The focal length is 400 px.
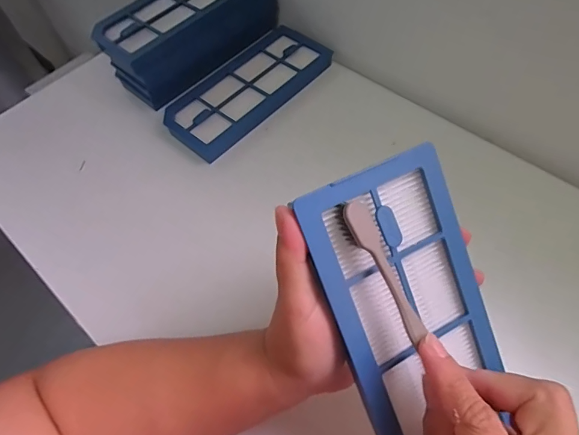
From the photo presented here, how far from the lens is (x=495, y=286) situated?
1.846 ft

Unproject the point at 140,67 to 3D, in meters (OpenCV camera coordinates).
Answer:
(-0.154, -0.155, 0.412)

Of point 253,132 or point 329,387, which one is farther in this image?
point 253,132

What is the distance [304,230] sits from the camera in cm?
19.6

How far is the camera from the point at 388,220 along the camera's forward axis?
20.8cm

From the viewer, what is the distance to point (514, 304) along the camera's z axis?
0.543 metres

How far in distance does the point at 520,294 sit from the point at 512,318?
0.114ft

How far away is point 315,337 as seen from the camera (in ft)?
0.674

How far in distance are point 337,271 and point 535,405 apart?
0.102 m

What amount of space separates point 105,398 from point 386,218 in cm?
20.2

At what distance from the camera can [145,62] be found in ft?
1.353

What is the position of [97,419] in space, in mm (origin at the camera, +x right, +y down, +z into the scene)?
(-117, 123, 244)

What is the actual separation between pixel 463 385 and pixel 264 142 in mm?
328

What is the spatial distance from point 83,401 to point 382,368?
7.24 inches

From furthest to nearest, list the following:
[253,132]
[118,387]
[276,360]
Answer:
[253,132] → [118,387] → [276,360]

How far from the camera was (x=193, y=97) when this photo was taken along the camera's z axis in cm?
45.3

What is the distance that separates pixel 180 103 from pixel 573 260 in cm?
51.0

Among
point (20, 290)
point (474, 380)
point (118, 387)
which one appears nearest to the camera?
point (474, 380)

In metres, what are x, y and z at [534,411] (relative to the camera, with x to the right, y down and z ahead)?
(0.105, 0.083, 0.170)

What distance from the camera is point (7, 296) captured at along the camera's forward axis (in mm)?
1565

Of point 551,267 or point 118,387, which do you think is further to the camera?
point 551,267

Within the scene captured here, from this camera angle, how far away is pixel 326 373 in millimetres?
215

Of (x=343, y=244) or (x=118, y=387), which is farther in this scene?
(x=118, y=387)
